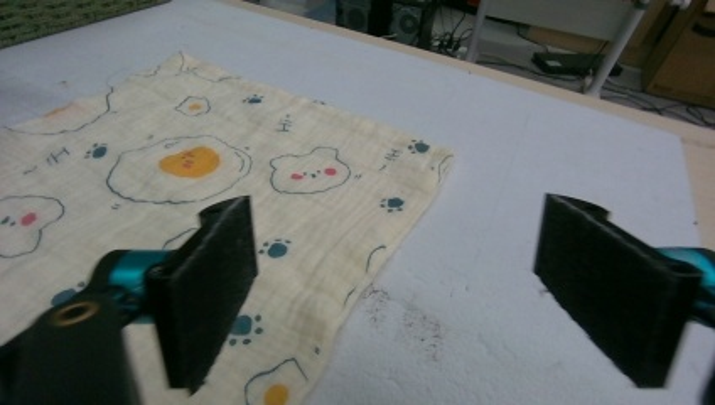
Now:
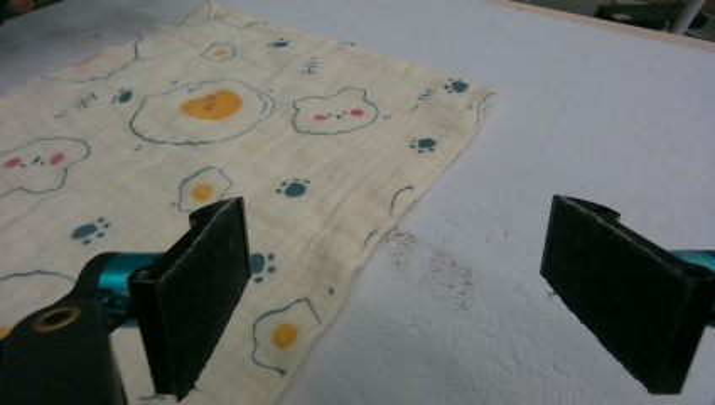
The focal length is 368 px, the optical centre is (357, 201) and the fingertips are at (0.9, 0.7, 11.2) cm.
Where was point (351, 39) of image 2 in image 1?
[320, 97]
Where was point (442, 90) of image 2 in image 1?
[406, 151]
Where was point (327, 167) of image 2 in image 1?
[306, 227]
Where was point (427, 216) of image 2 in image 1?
[399, 273]
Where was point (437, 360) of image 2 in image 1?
out of view
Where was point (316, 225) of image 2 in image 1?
[298, 285]
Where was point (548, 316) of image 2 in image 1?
[507, 363]
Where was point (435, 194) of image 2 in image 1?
[405, 252]
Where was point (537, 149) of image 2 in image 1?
[490, 207]
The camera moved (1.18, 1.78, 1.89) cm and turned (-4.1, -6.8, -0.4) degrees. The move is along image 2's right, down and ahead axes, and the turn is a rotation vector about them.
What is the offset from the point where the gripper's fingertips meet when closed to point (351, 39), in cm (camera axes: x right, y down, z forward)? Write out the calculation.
In image 1: (320, 97)
Lens distortion: small
Corrected for the turn = (320, 97) rotated by (4.1, 6.8, 0.4) degrees = (364, 68)
Shift in y = 68 - 39 = 29 px
Pixels from centre = 68 - 201 = -133 px
Depth = (focal length · move down - pixels from centre · move ahead) / shift = (368 · 1.78 - (-133) · 1.89) / 29 = (655.04 - (-251.37)) / 29 = 906.41 / 29 = 31.3 cm
Right of the camera = (x - centre x) · depth / focal length = (351 - 357) · 31.3 / 368 = -0.5 cm
Down from the camera = (y - centre y) · depth / focal length = (39 - 201) · 31.3 / 368 = -13.8 cm
Offset = (right, down, depth) - fingertips = (-0.5, -13.8, 31.3) - (0.9, 0.7, 11.2) = (-1.4, -14.5, 20.1) cm
If I closed now, would that point be between the fingertips? no
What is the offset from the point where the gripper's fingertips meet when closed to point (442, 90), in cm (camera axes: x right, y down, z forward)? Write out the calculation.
In image 1: (406, 151)
Lens distortion: small
Corrected for the turn = (406, 151) rotated by (4.1, 6.8, 0.4) degrees = (453, 123)
Shift in y = 123 - 90 = 33 px
Pixels from centre = 123 - 201 = -78 px
Depth = (focal length · move down - pixels from centre · move ahead) / shift = (368 · 1.78 - (-78) · 1.89) / 33 = (655.04 - (-147.42)) / 33 = 802.46 / 33 = 24.3 cm
Right of the camera = (x - centre x) · depth / focal length = (442 - 357) · 24.3 / 368 = 5.6 cm
Down from the camera = (y - centre y) · depth / focal length = (90 - 201) · 24.3 / 368 = -7.3 cm
Offset = (right, down, depth) - fingertips = (5.6, -7.3, 24.3) - (0.9, 0.7, 11.2) = (4.7, -8.0, 13.1) cm
If I closed now, would that point be between the fingertips? no
